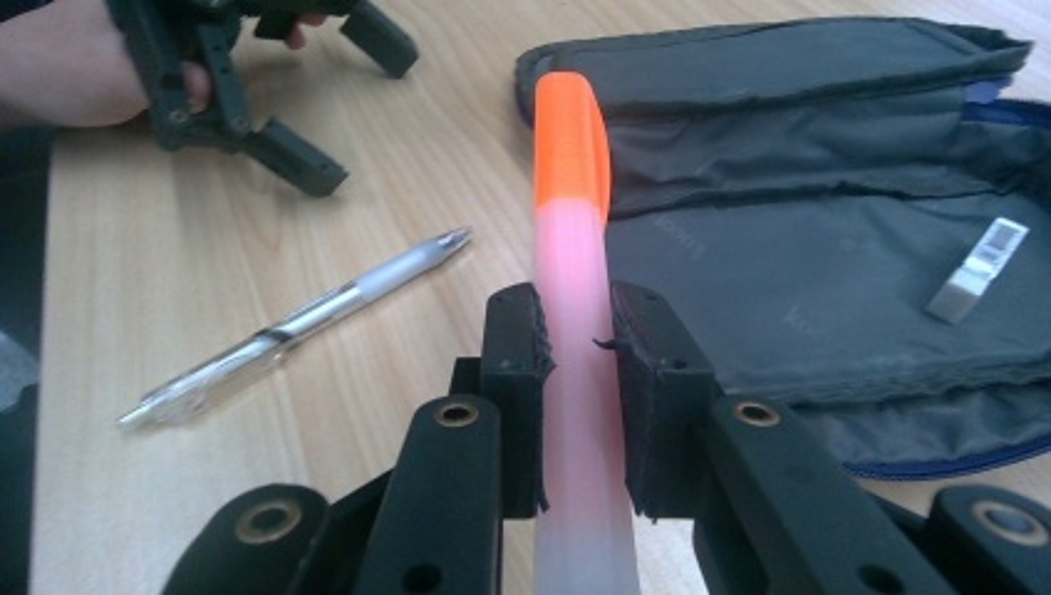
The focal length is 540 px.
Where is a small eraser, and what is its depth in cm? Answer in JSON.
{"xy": [960, 291], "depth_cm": 18.4}
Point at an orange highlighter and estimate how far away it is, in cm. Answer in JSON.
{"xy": [586, 539], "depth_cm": 7.6}
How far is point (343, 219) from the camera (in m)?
0.249
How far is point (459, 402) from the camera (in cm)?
7.2
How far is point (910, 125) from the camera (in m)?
0.230
